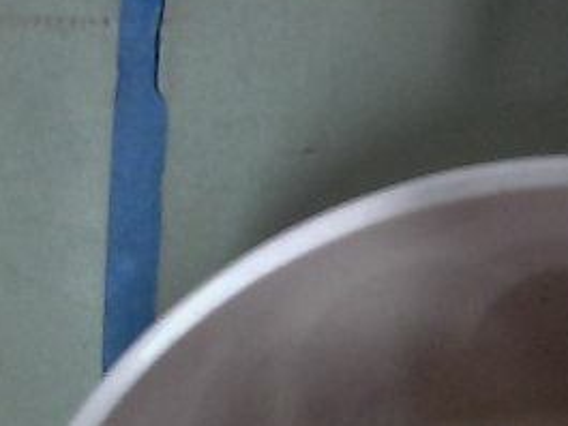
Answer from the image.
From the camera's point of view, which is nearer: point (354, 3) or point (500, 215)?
point (500, 215)
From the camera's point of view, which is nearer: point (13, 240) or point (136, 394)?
point (136, 394)
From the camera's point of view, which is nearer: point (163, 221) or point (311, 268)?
point (311, 268)
